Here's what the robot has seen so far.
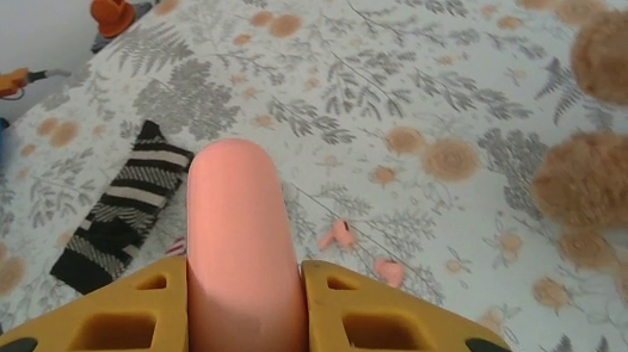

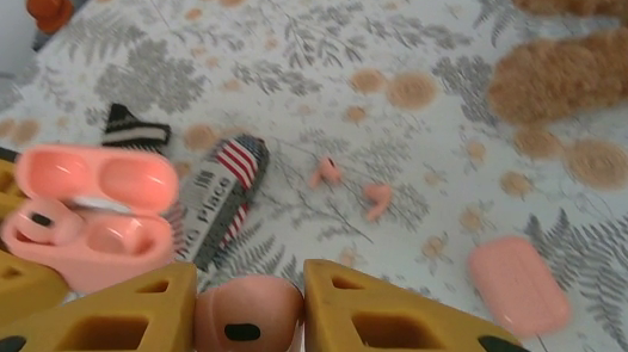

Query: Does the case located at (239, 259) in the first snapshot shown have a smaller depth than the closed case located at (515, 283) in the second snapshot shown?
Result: yes
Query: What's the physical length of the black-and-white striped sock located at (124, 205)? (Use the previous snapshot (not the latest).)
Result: 164mm
